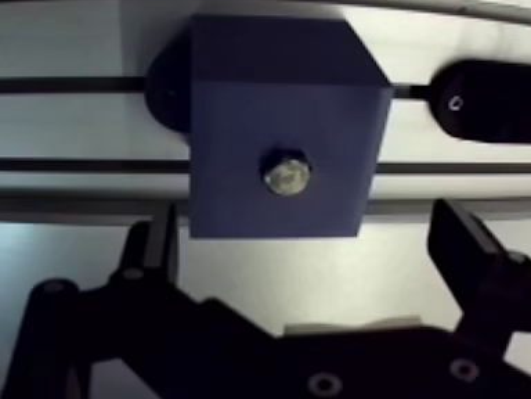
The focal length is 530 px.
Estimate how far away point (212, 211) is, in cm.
21.7
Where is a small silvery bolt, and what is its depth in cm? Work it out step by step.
Location: (285, 171)
Edges: (263, 173), (310, 173)
Span in pixels = 310 - 263 = 47 px
True span ≈ 1.9 cm
Depth = focal length · true span / span in pixels = 530 · 1.9 / 47 = 21.4 cm
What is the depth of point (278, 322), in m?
0.358
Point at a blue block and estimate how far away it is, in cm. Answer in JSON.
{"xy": [292, 92], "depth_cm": 18.8}
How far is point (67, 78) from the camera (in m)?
0.265
